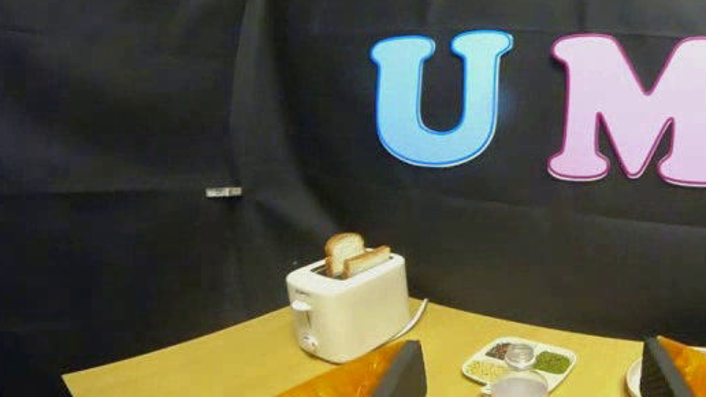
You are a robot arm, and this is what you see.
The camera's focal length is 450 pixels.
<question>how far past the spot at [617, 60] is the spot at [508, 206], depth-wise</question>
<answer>Roughly 17.8 centimetres farther from the camera.</answer>
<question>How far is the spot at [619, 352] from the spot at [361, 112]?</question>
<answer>Approximately 78.6 centimetres.</answer>
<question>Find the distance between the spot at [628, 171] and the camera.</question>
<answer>Close to 66.5 centimetres.</answer>
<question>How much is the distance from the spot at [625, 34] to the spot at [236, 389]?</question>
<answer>That's roughly 96.2 centimetres.</answer>
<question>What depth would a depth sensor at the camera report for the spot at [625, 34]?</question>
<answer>It's 63.3 centimetres away.</answer>
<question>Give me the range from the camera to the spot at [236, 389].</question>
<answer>Estimated at 65.3 centimetres.</answer>
